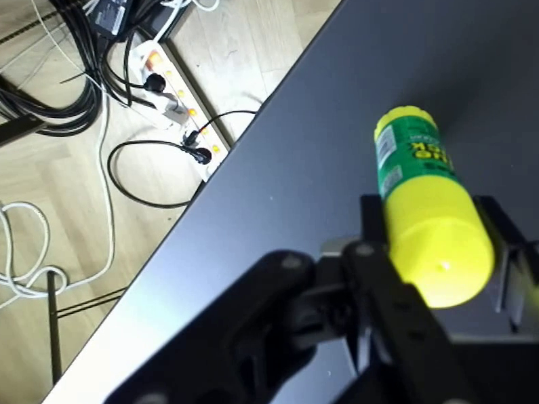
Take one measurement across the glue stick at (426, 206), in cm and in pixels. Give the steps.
True size ≈ 2.8 cm
Edges: (386, 225), (464, 189)
Size in pixels = √((464 - 386)² + (225 - 189)²) = 86 px
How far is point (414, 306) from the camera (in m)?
0.097
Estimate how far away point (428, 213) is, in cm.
14.0
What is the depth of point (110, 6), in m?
0.933
